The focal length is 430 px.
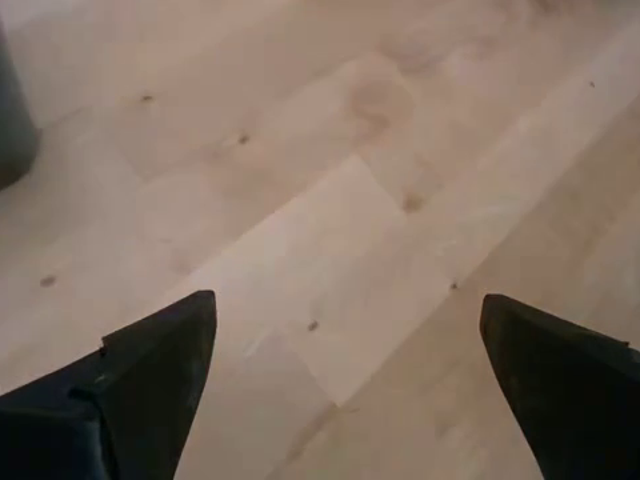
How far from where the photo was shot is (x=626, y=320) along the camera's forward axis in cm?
27.3

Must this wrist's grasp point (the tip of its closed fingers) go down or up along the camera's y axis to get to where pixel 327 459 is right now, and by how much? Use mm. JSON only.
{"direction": "down", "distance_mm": 80}

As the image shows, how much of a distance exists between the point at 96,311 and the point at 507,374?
0.16 meters

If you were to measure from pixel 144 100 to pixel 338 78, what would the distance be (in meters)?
0.11

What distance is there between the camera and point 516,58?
1.010 ft

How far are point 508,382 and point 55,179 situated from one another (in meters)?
0.20

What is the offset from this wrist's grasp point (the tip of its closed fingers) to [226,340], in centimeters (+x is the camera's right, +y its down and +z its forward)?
(-5.0, 2.5, 8.6)

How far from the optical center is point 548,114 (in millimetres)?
302

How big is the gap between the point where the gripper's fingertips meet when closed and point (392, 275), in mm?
124

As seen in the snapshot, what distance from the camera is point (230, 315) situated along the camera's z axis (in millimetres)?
199

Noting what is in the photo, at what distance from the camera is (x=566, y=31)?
33.4 centimetres

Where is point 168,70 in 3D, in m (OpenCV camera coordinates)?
(-0.079, -0.088, 0.222)

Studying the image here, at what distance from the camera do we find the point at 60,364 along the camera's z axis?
0.565 feet

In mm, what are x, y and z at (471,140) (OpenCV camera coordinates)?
(95, -62, 273)

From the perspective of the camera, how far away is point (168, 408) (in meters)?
0.08

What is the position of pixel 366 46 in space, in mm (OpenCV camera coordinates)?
(28, -119, 267)

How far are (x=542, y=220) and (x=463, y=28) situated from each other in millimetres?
141

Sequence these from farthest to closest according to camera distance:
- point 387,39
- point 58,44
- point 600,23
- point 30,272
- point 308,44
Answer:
point 600,23
point 387,39
point 308,44
point 58,44
point 30,272

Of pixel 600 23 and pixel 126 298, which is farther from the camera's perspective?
pixel 600 23

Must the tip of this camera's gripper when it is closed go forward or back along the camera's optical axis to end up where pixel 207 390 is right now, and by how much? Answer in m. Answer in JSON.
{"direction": "forward", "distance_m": 0.077}

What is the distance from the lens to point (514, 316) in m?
0.09

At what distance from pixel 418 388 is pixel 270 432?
7.7cm

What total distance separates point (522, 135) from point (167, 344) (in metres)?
0.28

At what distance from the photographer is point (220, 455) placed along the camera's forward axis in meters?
0.18

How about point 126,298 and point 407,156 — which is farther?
point 407,156

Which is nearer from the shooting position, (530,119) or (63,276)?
(63,276)

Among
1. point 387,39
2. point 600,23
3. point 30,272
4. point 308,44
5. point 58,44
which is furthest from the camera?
point 600,23
